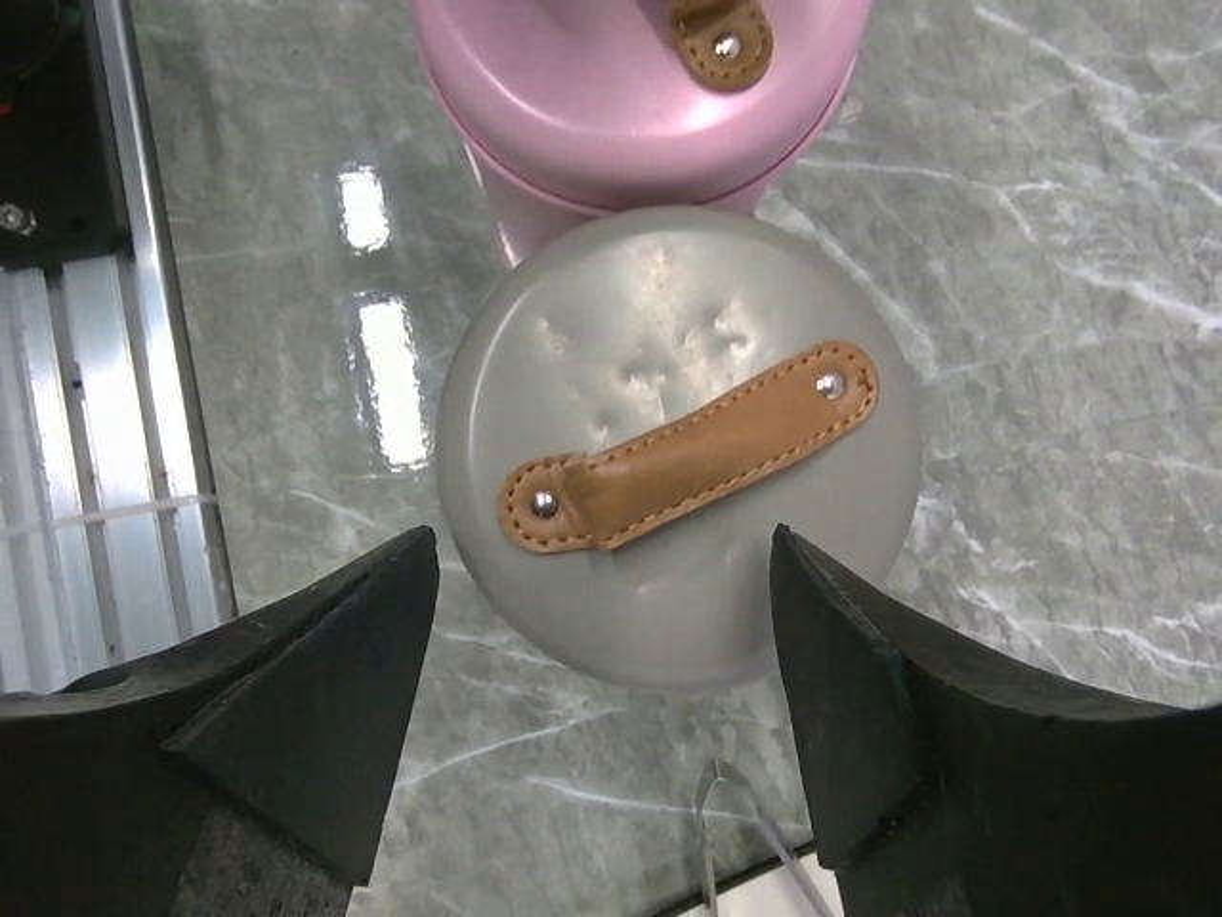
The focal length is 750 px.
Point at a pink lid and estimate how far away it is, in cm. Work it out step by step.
Position in the image: (575, 94)
Edge pixels: (445, 105), (829, 105)
Apparent size = 829 - 445 = 384 px
True size ≈ 8.5 cm
Distance = focal length · true size / apparent size = 750 · 8.5 / 384 = 16.6 cm
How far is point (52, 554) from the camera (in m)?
0.304
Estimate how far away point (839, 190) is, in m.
0.328
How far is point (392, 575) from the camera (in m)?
0.121
